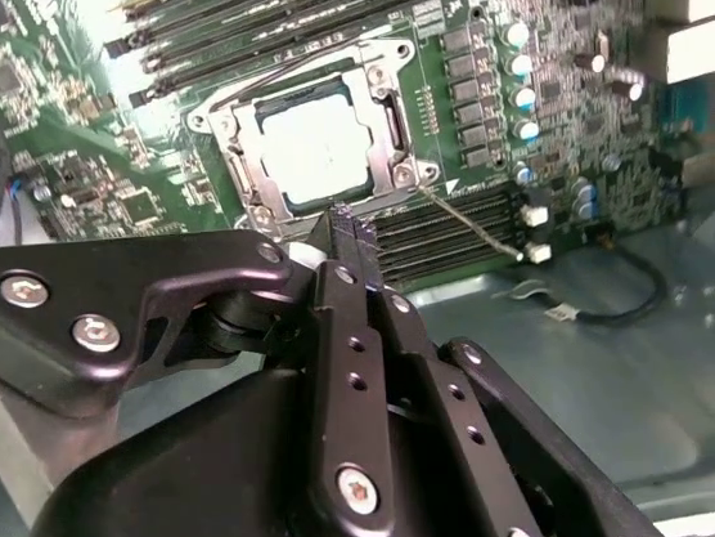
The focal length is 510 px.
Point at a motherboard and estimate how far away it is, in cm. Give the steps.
Position in the image: (165, 101)
Edges: (4, 130), (660, 130)
Apparent size = 660 - 4 = 656 px
Actual size ≈ 29.9 cm
Depth = focal length * actual size / apparent size = 510 * 29.9 / 656 = 23.2 cm
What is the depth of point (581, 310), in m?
0.224
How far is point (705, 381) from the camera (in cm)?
17.7
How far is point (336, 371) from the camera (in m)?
0.082
